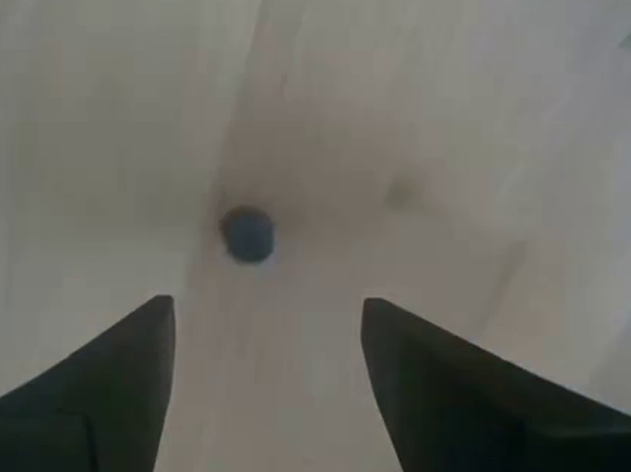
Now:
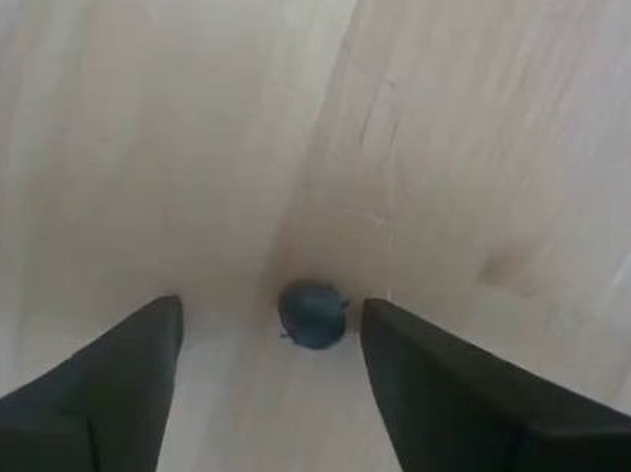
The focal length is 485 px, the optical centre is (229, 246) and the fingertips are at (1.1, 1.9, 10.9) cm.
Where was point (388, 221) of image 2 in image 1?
[306, 153]
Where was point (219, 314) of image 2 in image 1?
[173, 234]
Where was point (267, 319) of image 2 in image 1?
[212, 239]
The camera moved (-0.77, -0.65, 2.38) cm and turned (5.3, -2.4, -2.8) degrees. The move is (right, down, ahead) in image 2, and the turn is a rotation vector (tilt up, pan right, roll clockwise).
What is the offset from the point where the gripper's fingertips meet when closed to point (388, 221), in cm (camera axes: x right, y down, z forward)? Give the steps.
Match in image 1: (306, 153)
Lens distortion: small
With the camera's turn undone = (306, 153) rotated by (-5.3, 2.4, 2.8) degrees = (329, 203)
Parallax in x = 329 - 388 = -59 px
Pixels from centre = 329 - 229 = 100 px
Depth = (focal length * move right - pixels from centre * move ahead) / parallax = (485 * (-0.77) - 100 * 2.38) / (-59) = (-373.45 - 238) / (-59) = -611.45 / (-59) = 10.4 cm
Right of the camera = (x - centre x) * depth / focal length = (388 - 229) * 10.4 / 485 = 3.4 cm
Down from the camera = (y - centre y) * depth / focal length = (221 - 246) * 10.4 / 485 = -0.5 cm
From the fingertips = (right, down, depth) - fingertips = (3.4, -0.5, 10.4) - (1.1, 1.9, 10.9) = (2.3, -2.4, -0.5) cm
Would the fingertips close on that exact spot? no
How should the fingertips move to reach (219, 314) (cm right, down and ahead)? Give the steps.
Match in image 1: (173, 234)
Lens distortion: small
With the camera's turn undone = (173, 234) rotated by (-5.3, 2.4, 2.8) degrees = (193, 277)
Parallax in y = 277 - 314 = -37 px
Pixels from centre = 277 - 246 = 31 px
Depth = (focal length * move down - pixels from centre * move ahead) / parallax = (485 * (-0.65) - 31 * 2.38) / (-37) = (-315.25 - 73.78) / (-37) = -389.03 / (-37) = 10.5 cm
Right of the camera = (x - centre x) * depth / focal length = (219 - 229) * 10.5 / 485 = -0.2 cm
Down from the camera = (y - centre y) * depth / focal length = (314 - 246) * 10.5 / 485 = 1.5 cm
From the fingertips = (right, down, depth) - fingertips = (-0.2, 1.5, 10.5) - (1.1, 1.9, 10.9) = (-1.3, -0.4, -0.4) cm
Would the fingertips close on that exact spot? yes
